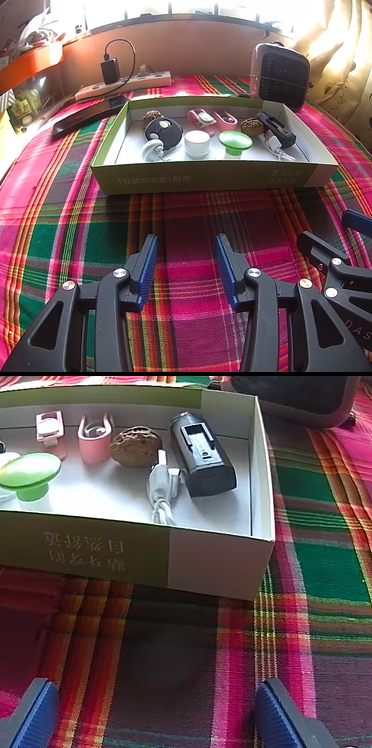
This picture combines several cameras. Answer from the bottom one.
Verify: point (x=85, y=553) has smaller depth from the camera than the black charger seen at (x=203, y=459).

yes

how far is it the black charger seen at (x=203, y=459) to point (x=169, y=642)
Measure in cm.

It comes to 10.1 centimetres.

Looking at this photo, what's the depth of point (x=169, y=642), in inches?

I'd say 5.3 inches.

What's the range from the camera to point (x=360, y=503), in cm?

Point (x=360, y=503) sits about 21.0 centimetres away.

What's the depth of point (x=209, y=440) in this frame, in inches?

Estimated at 7.8 inches.

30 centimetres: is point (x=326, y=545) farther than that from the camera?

no

